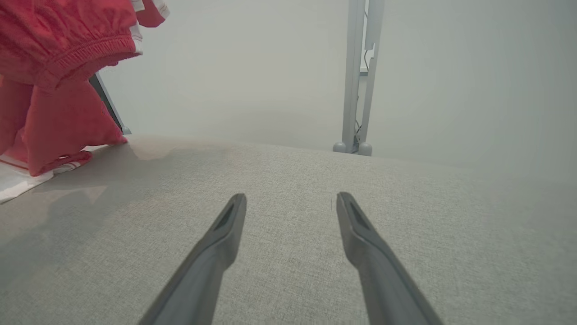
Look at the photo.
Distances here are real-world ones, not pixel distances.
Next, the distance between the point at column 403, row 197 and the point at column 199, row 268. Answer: 26.1 cm or so.
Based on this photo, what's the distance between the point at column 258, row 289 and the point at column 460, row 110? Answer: Approximately 59.2 cm.
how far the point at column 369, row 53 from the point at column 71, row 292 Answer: About 63.2 cm, straight-line.
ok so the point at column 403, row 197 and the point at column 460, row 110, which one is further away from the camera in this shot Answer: The farther one is the point at column 460, row 110.
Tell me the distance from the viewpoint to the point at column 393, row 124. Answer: The camera is 59.5 cm from the point at column 393, row 124.
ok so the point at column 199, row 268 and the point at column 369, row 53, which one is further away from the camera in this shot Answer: It's the point at column 369, row 53.
